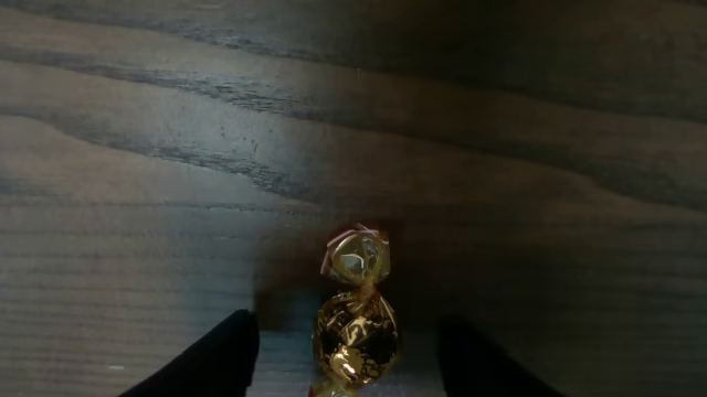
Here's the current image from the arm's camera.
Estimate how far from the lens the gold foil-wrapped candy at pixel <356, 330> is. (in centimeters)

9 cm

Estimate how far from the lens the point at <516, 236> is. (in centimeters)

10 cm

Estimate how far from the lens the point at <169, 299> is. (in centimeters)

10 cm

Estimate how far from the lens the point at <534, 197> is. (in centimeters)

9 cm

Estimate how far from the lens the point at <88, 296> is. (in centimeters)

10 cm

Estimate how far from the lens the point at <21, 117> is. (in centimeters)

9 cm

